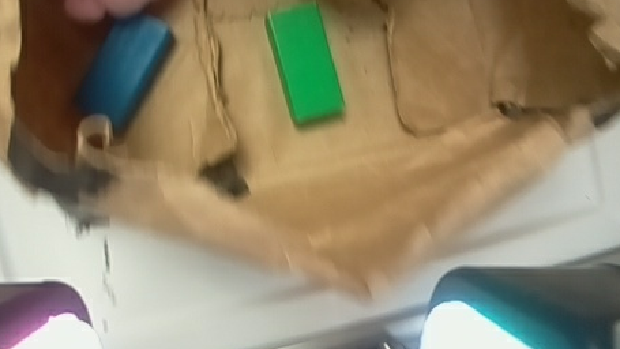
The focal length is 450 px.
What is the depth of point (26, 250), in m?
0.269
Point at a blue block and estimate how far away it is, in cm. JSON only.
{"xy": [128, 60], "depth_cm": 26.5}
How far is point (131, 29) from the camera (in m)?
0.265
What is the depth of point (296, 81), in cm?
27.2
